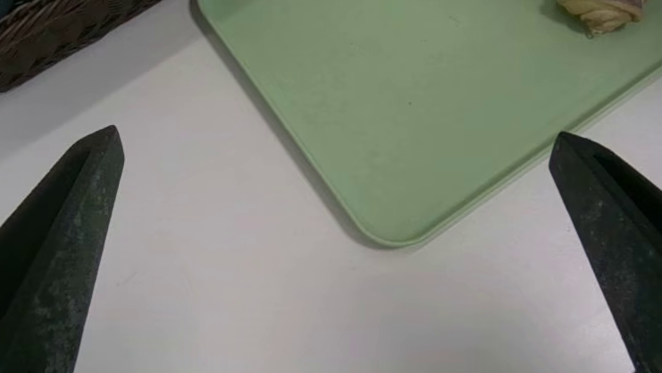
Query: Tell me the distance from the viewpoint to pixel (126, 371). Report lengths in metres. Format: JSON
Result: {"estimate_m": 0.373}
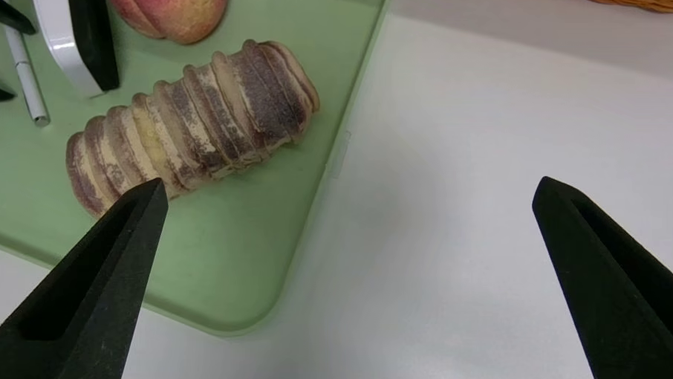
Query: Tell me the distance from the viewpoint to pixel (442, 198). Report lengths in metres. Format: JSON
Result: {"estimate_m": 0.287}
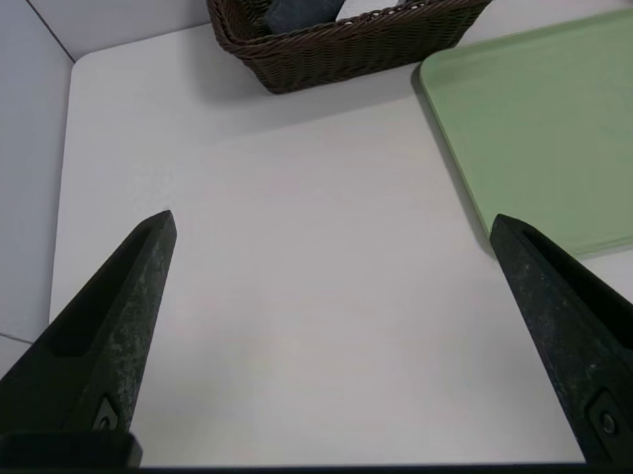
Query: Tell me the distance from the viewpoint to pixel (343, 333). Report lengths in metres. Format: JSON
Result: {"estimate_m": 0.369}
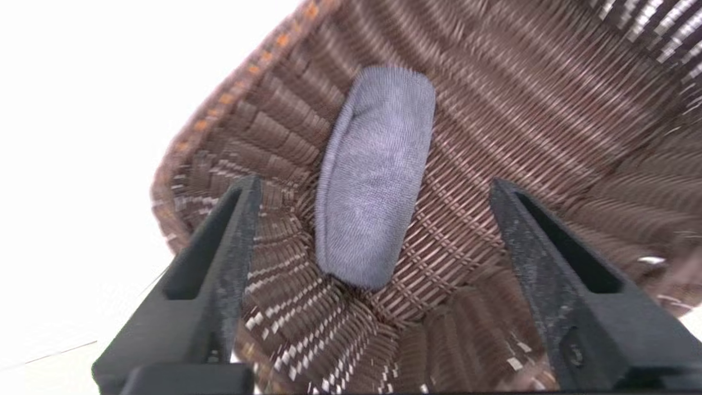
Query: Tell me the distance from the viewpoint to pixel (114, 141). Report lengths in metres. Format: JSON
Result: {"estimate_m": 0.346}
